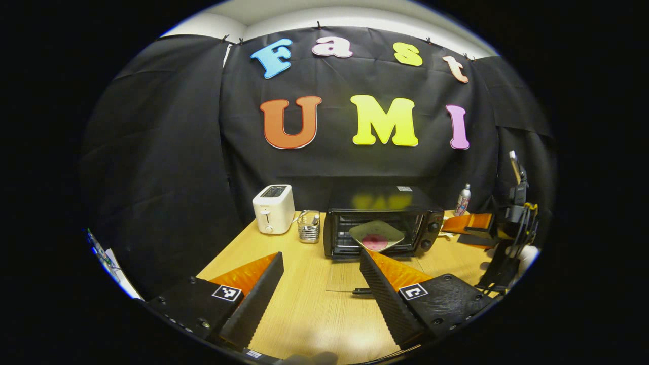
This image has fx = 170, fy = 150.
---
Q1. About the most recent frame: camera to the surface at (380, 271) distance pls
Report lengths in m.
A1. Seen from the camera, the surface at (380, 271) lies at a depth of 0.100 metres.

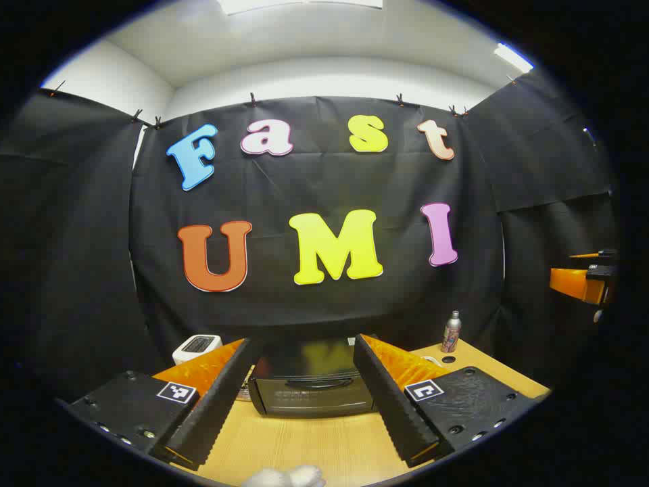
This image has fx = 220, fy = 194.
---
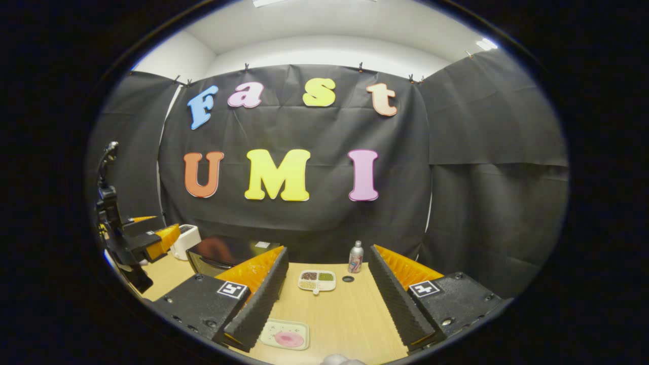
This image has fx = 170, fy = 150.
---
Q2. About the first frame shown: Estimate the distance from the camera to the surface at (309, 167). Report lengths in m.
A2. The estimated depth of the surface at (309, 167) from the camera is 0.770 metres.

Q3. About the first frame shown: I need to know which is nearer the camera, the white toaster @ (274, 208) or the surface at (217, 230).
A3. Between the white toaster @ (274, 208) and the surface at (217, 230), the lens is nearest to the white toaster @ (274, 208).

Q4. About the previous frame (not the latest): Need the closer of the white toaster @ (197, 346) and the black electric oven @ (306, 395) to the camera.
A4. Between the white toaster @ (197, 346) and the black electric oven @ (306, 395), the one closer to the camera is the black electric oven.

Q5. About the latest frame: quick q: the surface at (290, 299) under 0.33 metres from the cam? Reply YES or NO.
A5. NO.

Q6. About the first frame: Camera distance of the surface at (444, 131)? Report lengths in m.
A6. In camera coordinates, the surface at (444, 131) has a depth of 0.640 metres.

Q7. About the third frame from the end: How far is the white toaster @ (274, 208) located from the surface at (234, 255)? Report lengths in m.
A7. The segment joining the white toaster @ (274, 208) and the surface at (234, 255) has a length of 0.240 metres.

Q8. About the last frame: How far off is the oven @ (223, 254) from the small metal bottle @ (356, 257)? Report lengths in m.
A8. Straight-line distance, the small metal bottle @ (356, 257) to the oven @ (223, 254): 0.556 metres.

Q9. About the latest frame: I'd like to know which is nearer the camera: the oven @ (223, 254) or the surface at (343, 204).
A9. Between the oven @ (223, 254) and the surface at (343, 204), the lens is nearest to the oven @ (223, 254).

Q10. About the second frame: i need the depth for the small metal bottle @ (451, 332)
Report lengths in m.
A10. Seen from the camera, the small metal bottle @ (451, 332) lies at a depth of 0.583 metres.

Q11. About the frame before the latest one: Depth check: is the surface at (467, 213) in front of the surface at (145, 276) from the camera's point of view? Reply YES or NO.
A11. NO.

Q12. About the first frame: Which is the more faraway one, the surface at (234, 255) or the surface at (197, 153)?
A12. In terms of distance to the camera, between the surface at (234, 255) and the surface at (197, 153) the larger belongs to the surface at (197, 153).

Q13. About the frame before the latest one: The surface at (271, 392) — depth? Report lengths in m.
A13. Relative to the camera, the surface at (271, 392) sits at a depth of 0.338 metres.

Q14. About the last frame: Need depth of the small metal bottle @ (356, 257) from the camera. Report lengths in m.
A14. The small metal bottle @ (356, 257) is at a depth of 0.657 metres.

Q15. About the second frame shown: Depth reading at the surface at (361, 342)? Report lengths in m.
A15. The range from the camera to the surface at (361, 342) is 0.132 metres.

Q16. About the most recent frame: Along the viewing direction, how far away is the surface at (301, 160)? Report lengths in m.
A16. In camera coordinates, the surface at (301, 160) has a depth of 0.845 metres.

